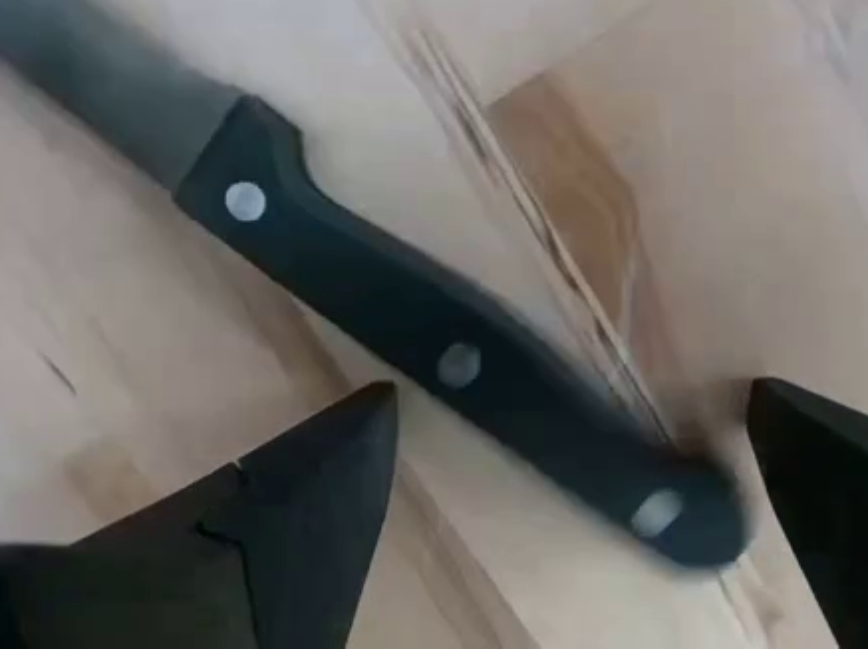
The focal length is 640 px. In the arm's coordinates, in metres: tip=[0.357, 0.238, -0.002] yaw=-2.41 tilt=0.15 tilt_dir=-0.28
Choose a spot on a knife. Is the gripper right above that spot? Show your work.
Knife: pixel (453, 364)
Going straight down, the gripper lands at: (589, 400)
Gap right in the image ≈ -0.021 m
Gap up in the image ≈ 0.009 m
Image right, in the arm's axes = (cos(yaw), sin(yaw)) = (cos(-2.41), sin(-2.41)) = (-0.744, -0.668)
Image up, in the arm's axes = (-sin(yaw), cos(yaw)) = (0.668, -0.744)
Move = gap right × image right + gap up × image up = -0.021 × (-0.744, -0.668) + 0.009 × (0.668, -0.744) = (0.022, 0.007) m
Goal = tip + move = (0.357, 0.238) + (0.022, 0.007) = (0.379, 0.245) m
Length of the move = √(0.022² + 0.007²) = 0.023 m
Lined up (within 0.02 m)? 0.023 ≥ 0.02, so no
